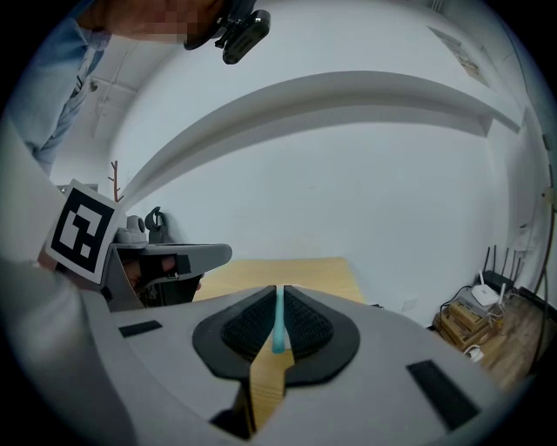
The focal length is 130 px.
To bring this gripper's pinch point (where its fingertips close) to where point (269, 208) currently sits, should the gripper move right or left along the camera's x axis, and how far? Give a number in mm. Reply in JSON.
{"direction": "left", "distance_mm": 41}

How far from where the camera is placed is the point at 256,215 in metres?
0.65

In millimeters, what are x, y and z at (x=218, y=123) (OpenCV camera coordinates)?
(-321, -519, 567)

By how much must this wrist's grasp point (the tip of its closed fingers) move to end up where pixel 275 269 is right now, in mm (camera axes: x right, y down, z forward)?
(-10, 158, 445)

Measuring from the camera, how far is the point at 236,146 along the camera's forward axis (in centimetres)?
63.3

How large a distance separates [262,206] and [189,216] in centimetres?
55.5

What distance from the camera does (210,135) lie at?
0.65 meters

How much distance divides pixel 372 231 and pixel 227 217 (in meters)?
0.73

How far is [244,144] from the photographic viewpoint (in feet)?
2.03

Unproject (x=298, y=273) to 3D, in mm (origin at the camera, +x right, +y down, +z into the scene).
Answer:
(77, 207, 489)

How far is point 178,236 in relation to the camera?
86.1cm

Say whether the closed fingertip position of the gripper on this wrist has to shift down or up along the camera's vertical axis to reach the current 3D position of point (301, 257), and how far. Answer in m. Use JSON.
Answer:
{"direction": "down", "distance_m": 0.122}

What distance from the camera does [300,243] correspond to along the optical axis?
1.987 ft

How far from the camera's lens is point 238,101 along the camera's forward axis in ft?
1.47

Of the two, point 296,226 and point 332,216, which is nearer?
point 332,216

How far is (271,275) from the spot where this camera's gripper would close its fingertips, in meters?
0.43

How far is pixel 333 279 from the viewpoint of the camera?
0.41m

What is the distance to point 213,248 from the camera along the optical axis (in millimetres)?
145

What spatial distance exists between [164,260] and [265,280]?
431 mm

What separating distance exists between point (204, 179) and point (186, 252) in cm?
75.1

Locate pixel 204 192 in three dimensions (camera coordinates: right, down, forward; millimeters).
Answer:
(-450, -170, 725)

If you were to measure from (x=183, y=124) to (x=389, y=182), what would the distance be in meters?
1.08

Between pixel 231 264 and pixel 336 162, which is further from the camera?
pixel 231 264

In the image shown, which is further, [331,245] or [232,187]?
[232,187]

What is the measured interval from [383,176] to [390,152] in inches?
4.73
